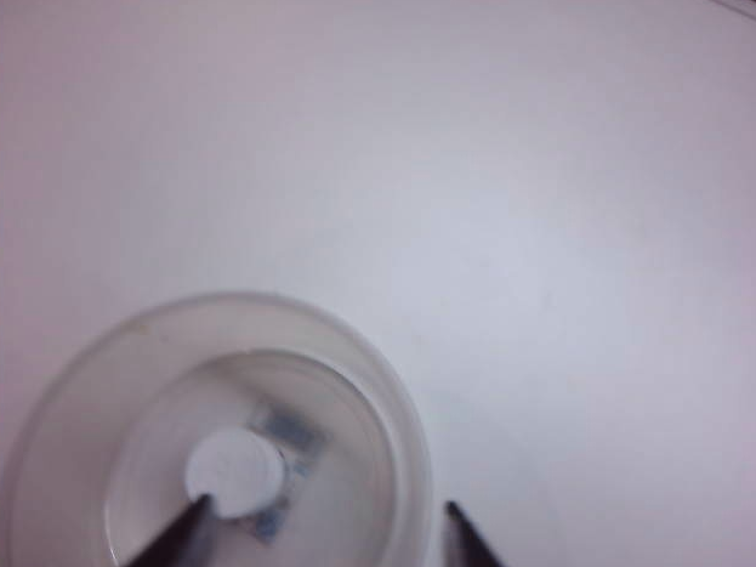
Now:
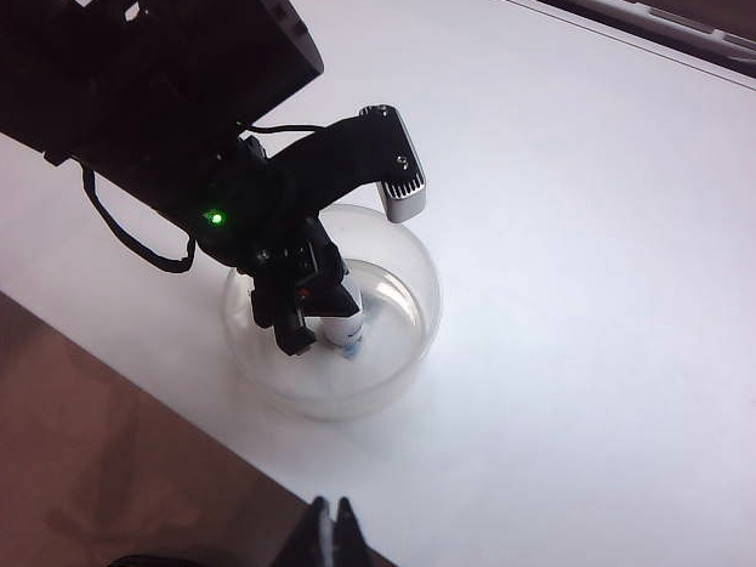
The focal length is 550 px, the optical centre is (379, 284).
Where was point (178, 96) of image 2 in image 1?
moved
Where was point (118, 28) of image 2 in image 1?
moved
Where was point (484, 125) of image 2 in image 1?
[510, 127]
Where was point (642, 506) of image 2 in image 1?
out of view
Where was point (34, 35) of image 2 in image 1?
moved
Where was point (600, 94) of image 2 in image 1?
[691, 86]
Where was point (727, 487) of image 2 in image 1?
out of view
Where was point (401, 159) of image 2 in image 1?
moved
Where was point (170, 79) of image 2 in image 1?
moved
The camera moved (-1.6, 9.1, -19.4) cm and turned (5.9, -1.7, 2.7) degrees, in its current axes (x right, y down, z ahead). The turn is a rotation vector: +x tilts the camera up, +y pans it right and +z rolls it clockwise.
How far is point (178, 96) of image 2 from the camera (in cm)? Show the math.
Same point in image 1: it moved, so can't triangulate
Depth by eye ≈ 21.1 cm
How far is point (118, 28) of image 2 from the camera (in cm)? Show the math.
Same point in image 1: it moved, so can't triangulate
Depth by eye ≈ 19.8 cm
